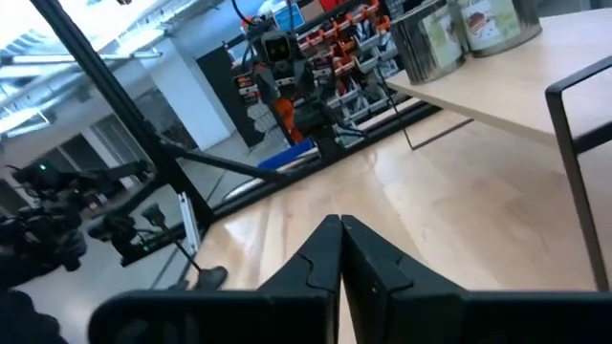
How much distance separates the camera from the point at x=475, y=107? ~281mm
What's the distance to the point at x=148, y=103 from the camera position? ~4738mm
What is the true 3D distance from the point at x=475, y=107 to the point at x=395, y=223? ~208mm
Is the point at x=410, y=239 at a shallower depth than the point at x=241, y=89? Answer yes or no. Yes
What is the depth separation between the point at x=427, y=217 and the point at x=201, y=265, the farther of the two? ~214mm
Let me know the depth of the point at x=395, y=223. ~440mm
